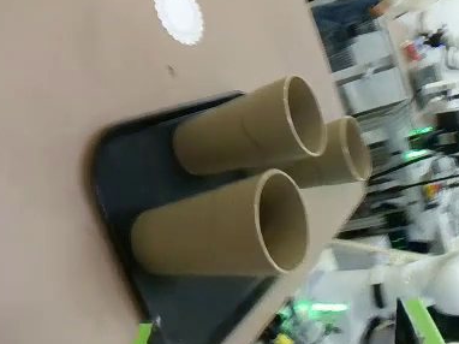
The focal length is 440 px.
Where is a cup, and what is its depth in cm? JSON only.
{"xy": [243, 227], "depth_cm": 32.4}
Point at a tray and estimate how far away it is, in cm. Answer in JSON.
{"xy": [137, 173], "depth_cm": 42.2}
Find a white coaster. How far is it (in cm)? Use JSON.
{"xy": [179, 13], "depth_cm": 54.7}
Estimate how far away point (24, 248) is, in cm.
29.8
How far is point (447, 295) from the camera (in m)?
0.77
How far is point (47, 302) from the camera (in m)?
0.30
